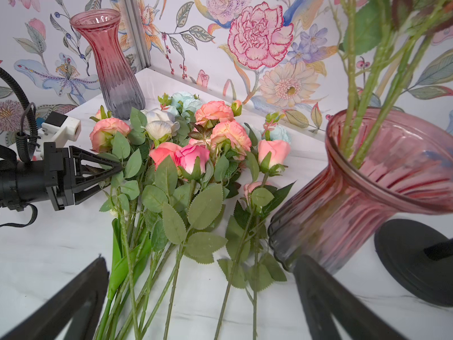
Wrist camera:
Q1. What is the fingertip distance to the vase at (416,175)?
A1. 197 mm.

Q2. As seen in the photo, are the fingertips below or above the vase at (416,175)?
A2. Below.

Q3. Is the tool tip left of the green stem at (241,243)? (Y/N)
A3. Y.

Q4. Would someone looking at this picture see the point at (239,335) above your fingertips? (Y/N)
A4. N.

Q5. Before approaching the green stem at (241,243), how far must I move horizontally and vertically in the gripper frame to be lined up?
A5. 62 mm right; 148 mm down.

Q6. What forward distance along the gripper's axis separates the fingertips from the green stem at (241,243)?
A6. 149 mm.

